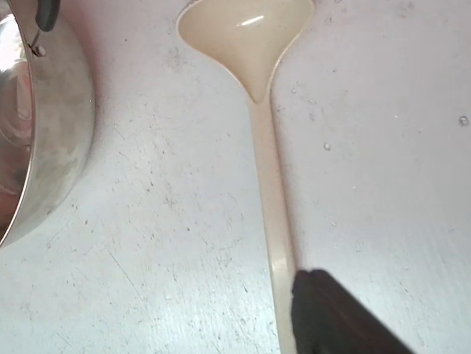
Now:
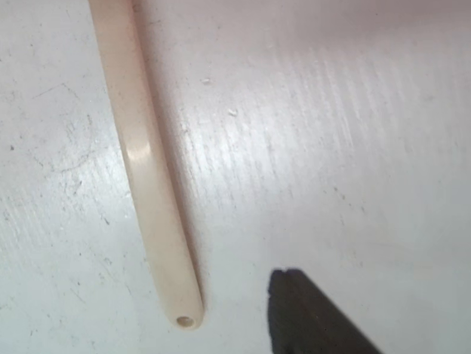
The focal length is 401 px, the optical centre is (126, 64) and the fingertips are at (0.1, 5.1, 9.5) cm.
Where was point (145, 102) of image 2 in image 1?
[282, 209]
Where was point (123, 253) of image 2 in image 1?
[256, 314]
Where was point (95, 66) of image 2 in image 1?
[252, 184]
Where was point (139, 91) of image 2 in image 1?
[279, 201]
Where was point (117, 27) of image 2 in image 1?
[269, 164]
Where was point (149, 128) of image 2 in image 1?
[283, 225]
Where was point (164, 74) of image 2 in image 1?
[292, 195]
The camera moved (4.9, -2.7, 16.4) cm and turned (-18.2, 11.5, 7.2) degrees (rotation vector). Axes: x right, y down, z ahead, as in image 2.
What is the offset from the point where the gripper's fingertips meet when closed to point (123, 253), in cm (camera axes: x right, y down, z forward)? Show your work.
In image 1: (256, 314)
Lens distortion: small, but non-square pixels can throw off triangulation
Depth by eye ≈ 20.7 cm
Right of the camera ≈ -0.2 cm
Down from the camera ≈ 9.1 cm
From the fingertips = (right, down, depth) − fingertips = (-0.2, 9.1, 20.7) − (0.1, 5.1, 9.5) = (-0.3, 4.0, 11.2) cm
Would the fingertips close on that exact spot? no
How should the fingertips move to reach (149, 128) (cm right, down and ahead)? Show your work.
In image 1: (283, 225)
Lens distortion: small, but non-square pixels can throw off triangulation
Depth by eye ≈ 17.1 cm
Right of the camera ≈ 1.0 cm
Down from the camera ≈ 2.5 cm
From the fingertips = (right, down, depth) − fingertips = (1.0, 2.5, 17.1) − (0.1, 5.1, 9.5) = (0.9, -2.6, 7.6) cm
Would the fingertips close on that exact spot? no
